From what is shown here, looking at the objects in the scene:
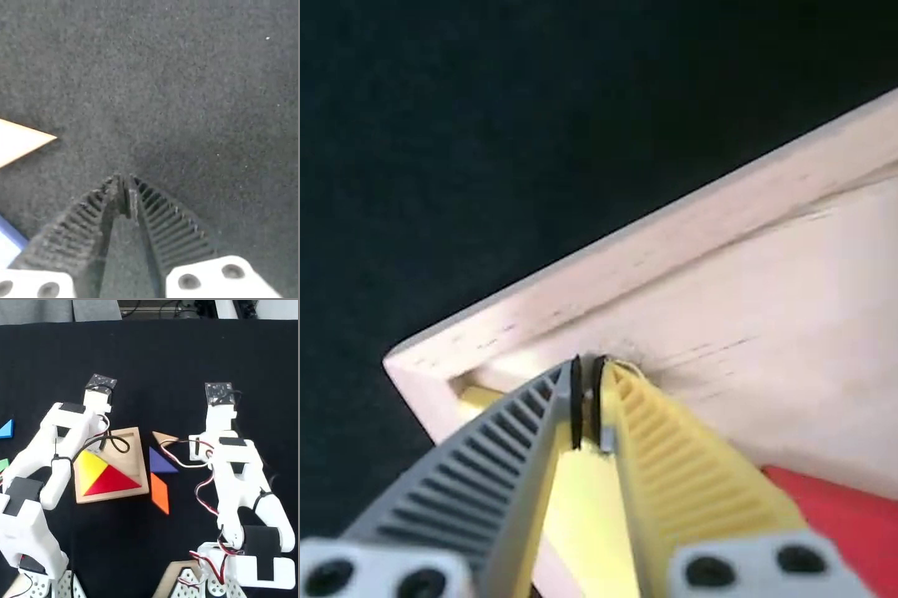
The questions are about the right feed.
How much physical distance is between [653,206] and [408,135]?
46 mm

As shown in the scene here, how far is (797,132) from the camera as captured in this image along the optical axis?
100mm

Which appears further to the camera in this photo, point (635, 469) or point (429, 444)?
point (429, 444)

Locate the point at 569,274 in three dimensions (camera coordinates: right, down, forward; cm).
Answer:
(-0.6, -0.5, 10.8)

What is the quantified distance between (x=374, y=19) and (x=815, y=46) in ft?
0.241

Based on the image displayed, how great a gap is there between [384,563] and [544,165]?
0.066 meters

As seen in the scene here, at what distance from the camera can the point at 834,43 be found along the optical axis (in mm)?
94

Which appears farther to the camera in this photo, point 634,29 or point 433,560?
point 634,29

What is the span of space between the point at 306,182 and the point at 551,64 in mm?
49

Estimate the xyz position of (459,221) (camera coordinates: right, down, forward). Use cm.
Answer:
(-2.6, -1.4, 10.5)

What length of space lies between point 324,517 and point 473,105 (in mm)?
98

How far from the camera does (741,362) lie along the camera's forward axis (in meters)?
0.116

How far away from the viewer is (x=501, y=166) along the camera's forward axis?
10.2cm

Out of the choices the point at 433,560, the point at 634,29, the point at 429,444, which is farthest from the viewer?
the point at 429,444

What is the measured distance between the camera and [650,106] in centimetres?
9.8

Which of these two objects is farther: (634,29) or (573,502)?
(573,502)

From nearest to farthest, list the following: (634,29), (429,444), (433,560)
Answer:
(433,560) → (634,29) → (429,444)

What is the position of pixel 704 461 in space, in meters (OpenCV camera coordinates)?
(0.018, 0.027, 0.095)

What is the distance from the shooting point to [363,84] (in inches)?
3.85

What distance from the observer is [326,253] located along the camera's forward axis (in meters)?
0.109

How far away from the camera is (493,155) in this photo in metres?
0.101

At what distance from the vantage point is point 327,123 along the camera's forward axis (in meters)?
0.100

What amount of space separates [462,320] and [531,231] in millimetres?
23
